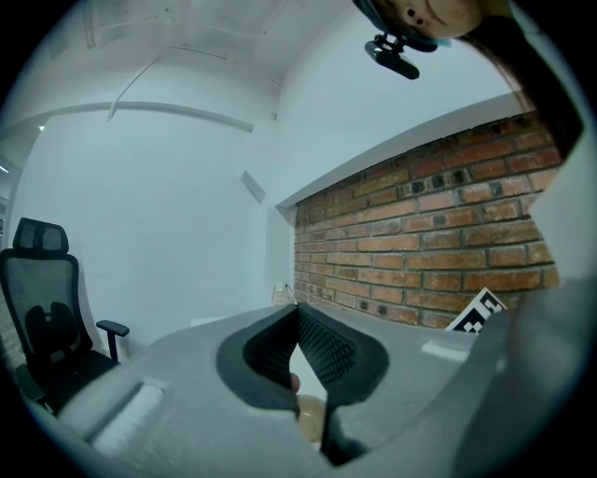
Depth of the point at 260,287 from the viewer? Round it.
About 86 cm from the camera.
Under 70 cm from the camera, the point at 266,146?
Nope.
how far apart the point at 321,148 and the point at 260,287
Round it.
Best guess: 84 cm.
